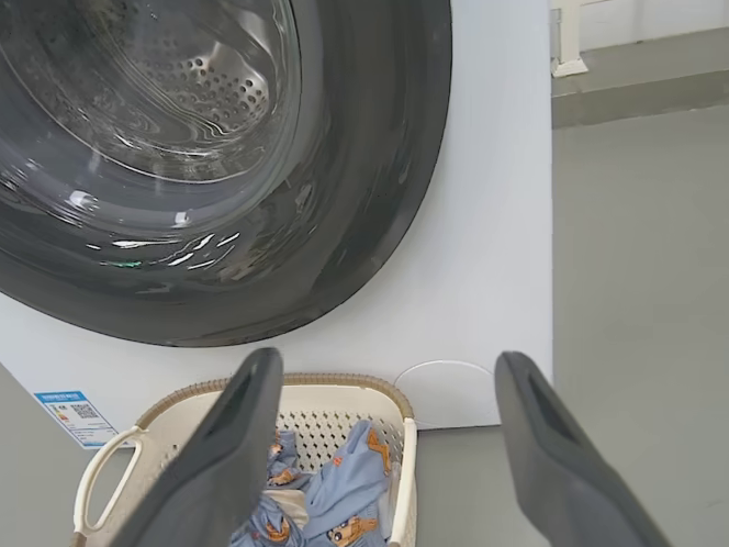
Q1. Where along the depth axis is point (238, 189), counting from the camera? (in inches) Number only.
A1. 17.0

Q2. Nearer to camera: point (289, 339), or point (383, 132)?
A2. point (383, 132)

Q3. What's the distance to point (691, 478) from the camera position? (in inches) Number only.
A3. 19.1

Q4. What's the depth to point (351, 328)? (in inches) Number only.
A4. 19.4

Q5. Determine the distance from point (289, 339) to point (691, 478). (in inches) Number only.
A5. 15.3

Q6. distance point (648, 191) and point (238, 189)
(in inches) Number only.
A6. 27.5

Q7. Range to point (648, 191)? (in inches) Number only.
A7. 33.7

